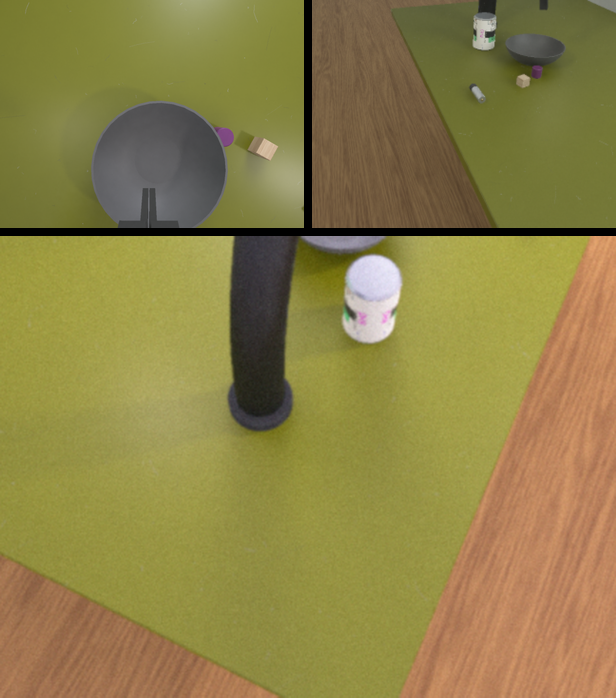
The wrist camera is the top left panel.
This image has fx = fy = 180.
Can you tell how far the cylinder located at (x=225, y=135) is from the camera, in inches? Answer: The camera is 10.6 in from the cylinder located at (x=225, y=135).
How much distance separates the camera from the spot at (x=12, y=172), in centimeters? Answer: Close to 29.5 cm.
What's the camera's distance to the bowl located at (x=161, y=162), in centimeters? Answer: Somewhere near 29.3 cm.
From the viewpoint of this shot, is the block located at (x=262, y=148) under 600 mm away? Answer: yes
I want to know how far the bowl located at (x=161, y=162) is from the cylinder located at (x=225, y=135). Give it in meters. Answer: approx 0.110 m
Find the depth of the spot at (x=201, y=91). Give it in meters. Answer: It's roughly 0.300 m from the lens.
